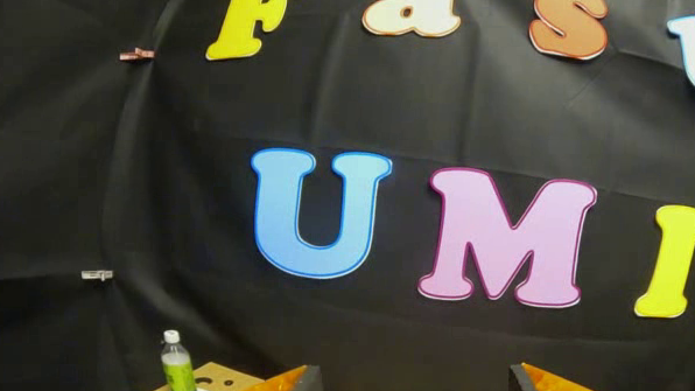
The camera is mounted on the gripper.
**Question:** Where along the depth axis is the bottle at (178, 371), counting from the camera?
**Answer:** 65 centimetres

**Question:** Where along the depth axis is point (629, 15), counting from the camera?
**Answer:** 68 centimetres

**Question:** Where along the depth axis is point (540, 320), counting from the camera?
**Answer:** 70 centimetres

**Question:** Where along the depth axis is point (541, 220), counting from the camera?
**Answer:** 72 centimetres

